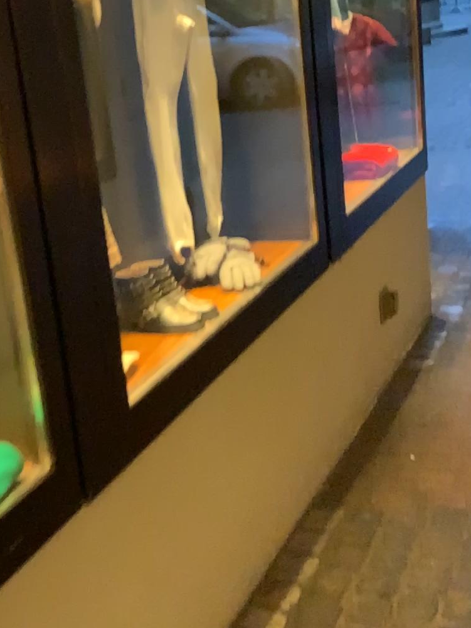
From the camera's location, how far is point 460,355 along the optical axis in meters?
3.68

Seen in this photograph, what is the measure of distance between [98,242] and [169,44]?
90 cm

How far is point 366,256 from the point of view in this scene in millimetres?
3171

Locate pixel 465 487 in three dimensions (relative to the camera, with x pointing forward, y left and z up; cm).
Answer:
(271, -60, -45)

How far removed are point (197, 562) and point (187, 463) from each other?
0.71 feet

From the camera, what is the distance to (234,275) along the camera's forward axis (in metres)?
2.34

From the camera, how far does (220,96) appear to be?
2.60m

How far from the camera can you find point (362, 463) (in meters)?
2.93

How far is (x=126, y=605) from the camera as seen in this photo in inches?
70.8

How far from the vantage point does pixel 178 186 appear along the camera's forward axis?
245 cm

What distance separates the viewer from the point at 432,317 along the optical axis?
4057mm

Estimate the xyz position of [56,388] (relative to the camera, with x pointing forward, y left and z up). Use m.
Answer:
(1.53, 0.27, -0.11)

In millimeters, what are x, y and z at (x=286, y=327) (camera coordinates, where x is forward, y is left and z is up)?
(2464, -124, -31)

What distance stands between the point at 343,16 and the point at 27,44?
97.6 inches

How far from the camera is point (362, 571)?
236cm

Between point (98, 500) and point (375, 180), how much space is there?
179cm
